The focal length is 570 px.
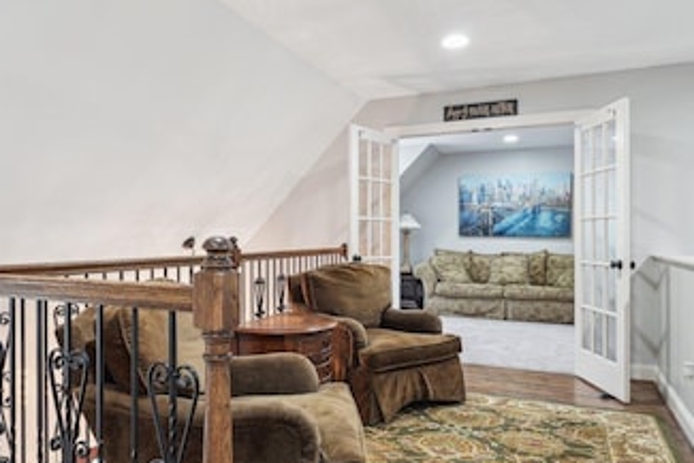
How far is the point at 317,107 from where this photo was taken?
197 inches

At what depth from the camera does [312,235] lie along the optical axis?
5.77m

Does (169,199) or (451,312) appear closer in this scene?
(169,199)

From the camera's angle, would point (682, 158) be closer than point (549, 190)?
Yes

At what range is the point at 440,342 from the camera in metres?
3.77

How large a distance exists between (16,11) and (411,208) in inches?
329

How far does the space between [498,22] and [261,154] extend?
6.90 feet

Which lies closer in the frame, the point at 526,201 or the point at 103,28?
the point at 103,28

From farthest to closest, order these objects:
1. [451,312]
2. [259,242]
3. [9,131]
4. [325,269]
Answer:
1. [451,312]
2. [259,242]
3. [325,269]
4. [9,131]

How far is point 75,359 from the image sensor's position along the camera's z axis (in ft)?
4.50

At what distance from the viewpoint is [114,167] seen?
3530 mm

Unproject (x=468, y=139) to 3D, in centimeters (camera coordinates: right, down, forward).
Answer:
(175, -135, 897)

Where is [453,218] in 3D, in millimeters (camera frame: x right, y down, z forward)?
(1718, -181, 9949)

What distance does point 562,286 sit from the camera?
327 inches

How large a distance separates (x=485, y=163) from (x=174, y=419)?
906 cm

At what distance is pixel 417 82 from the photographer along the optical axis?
503cm

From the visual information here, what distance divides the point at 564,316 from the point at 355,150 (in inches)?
186

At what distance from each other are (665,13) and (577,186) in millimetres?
1551

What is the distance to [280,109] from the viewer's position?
15.0ft

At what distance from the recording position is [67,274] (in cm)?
270

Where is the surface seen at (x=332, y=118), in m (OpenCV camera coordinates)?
(-0.18, -1.02, 5.36)

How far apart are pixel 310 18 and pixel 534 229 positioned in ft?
22.2

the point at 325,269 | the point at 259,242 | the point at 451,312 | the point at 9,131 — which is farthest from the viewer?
the point at 451,312
